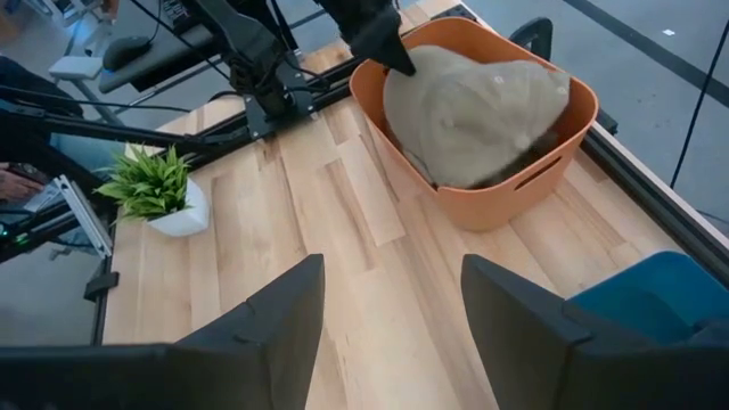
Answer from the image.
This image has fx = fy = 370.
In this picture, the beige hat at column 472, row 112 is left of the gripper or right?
Right
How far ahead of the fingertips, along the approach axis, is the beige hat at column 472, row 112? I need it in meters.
0.275 meters
